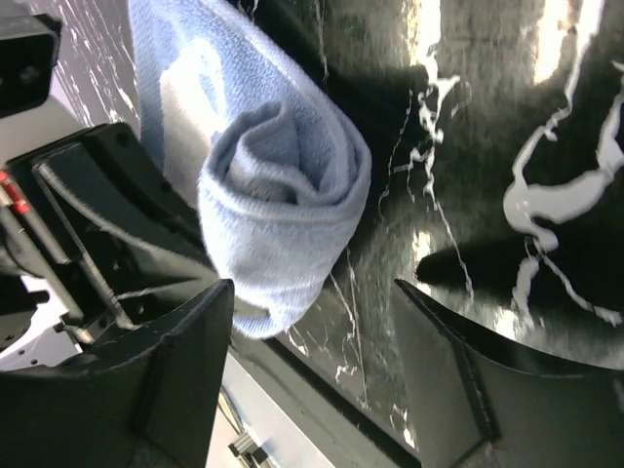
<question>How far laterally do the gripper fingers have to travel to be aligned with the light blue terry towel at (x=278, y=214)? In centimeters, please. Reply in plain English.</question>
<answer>The horizontal offset in the image from the tool tip to the light blue terry towel at (x=278, y=214) is 1.1 cm left.</answer>
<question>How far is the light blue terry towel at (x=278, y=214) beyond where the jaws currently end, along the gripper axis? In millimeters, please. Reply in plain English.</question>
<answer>Measured along the approach axis, the fingertips are short of the light blue terry towel at (x=278, y=214) by 8 mm.</answer>
